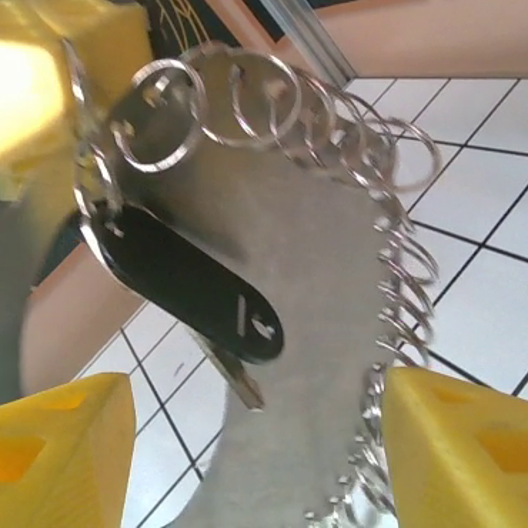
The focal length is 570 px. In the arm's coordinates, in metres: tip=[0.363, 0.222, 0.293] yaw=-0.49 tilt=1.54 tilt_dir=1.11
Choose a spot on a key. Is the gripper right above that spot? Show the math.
Key: at (196, 286)
Going straight down, the gripper lands: below the image
Gap right in the image ≈ -0.009 m
Gap up in the image ≈ 0.028 m
Image right, in the arm's axes = (cos(yaw), sin(yaw)) = (cos(-0.49), sin(-0.49)) = (0.882, -0.471)
Image up, in the arm's axes = (-sin(yaw), cos(yaw)) = (0.471, 0.882)
Move = gap right × image right + gap up × image up = -0.009 × (0.882, -0.471) + 0.028 × (0.471, 0.882) = (0.005, 0.029) m
Goal = tip + move = (0.363, 0.222) + (0.005, 0.029) = (0.368, 0.251) m
Distance to move = √(0.005² + 0.029²) = 0.029 m
Lined up (within 0.02 m)? 0.029 ≥ 0.02, so no
